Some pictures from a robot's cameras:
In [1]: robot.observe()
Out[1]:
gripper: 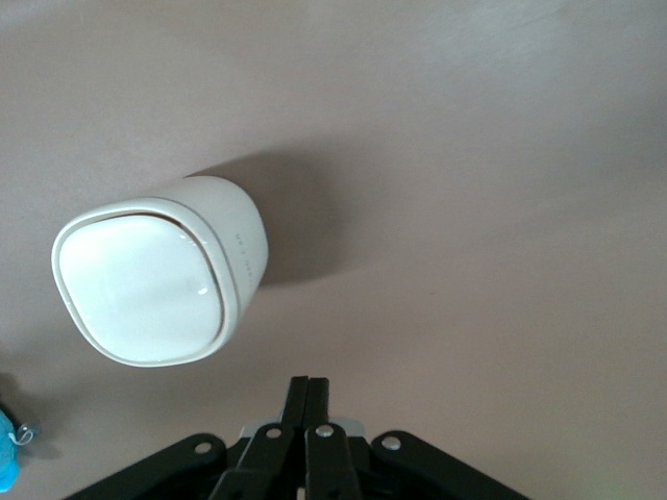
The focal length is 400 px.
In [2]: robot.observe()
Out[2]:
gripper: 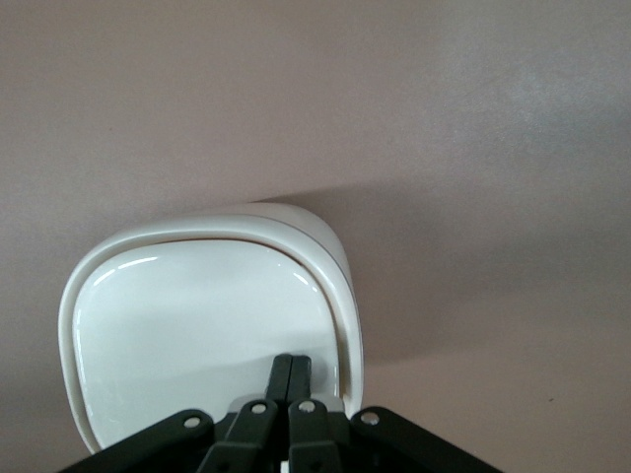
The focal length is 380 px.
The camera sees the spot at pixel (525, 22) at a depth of 25.1 centimetres.
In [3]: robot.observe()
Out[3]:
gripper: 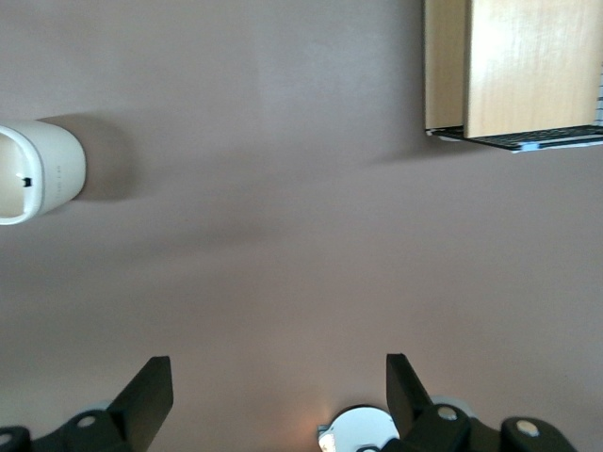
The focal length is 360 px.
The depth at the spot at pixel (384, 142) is 59.1 centimetres.
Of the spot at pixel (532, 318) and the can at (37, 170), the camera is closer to the can at (37, 170).
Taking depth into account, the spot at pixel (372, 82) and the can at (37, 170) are 48.7 centimetres apart.
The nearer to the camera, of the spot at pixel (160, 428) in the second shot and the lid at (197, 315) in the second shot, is the spot at pixel (160, 428) in the second shot.
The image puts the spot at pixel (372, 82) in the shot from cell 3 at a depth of 56.3 centimetres.
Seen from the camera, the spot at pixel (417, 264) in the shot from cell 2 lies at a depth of 28.4 centimetres.
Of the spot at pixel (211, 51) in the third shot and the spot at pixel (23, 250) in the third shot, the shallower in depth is the spot at pixel (211, 51) in the third shot.
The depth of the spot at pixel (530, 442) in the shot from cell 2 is 30.1 centimetres.
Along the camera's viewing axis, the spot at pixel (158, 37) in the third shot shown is 53.4 centimetres out.
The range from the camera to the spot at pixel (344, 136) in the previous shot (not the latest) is 27.2 centimetres.
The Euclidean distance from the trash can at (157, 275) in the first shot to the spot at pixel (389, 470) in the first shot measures 23.2 centimetres.
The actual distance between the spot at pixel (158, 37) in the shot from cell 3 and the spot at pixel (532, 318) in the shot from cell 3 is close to 82.4 centimetres.
